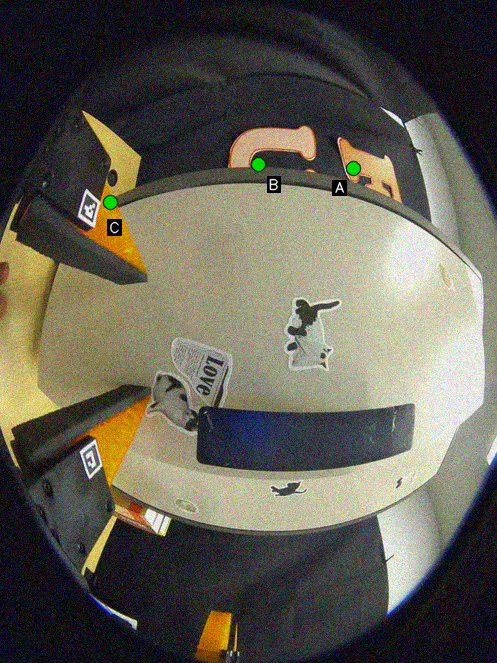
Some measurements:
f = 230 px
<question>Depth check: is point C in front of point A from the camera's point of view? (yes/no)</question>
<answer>Yes.</answer>
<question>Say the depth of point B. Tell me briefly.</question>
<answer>I'd say 51.7 centimetres.</answer>
